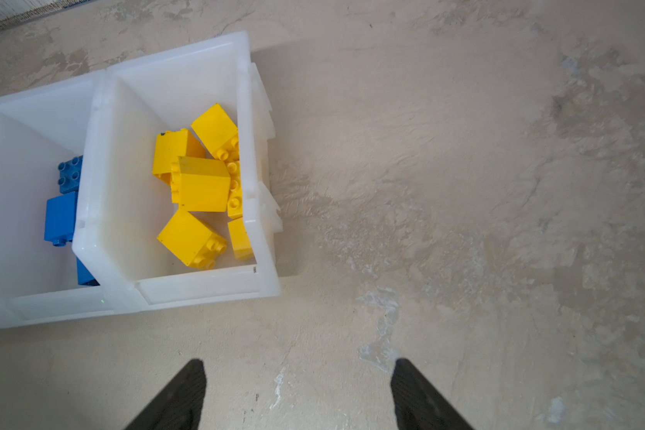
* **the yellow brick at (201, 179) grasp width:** 4.6 cm
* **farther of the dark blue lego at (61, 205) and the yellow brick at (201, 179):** the dark blue lego
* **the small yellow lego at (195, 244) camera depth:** 20.9 cm
